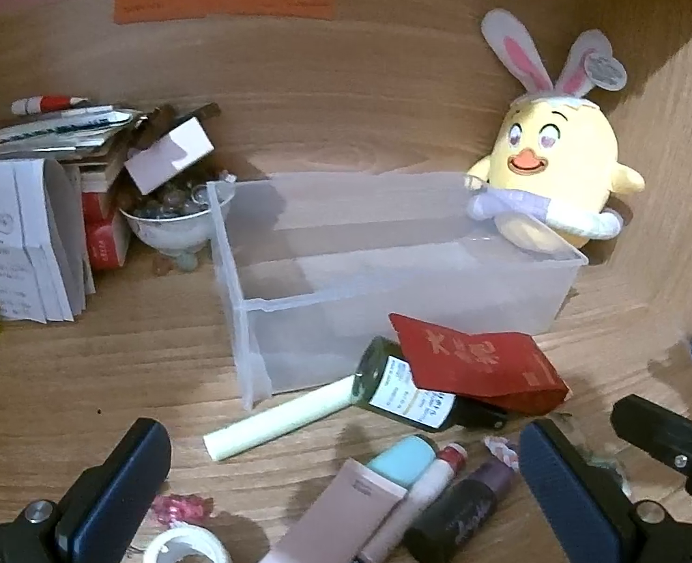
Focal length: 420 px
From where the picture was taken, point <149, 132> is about 0.29 metres away.
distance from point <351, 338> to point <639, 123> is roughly 0.41 metres
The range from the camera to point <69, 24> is 0.27 metres.
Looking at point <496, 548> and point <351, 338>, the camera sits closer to point <496, 548>.
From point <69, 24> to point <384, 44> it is 0.31 metres.
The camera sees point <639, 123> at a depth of 0.36 metres.
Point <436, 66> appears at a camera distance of 0.41 metres.
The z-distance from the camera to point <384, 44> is 0.38 metres.
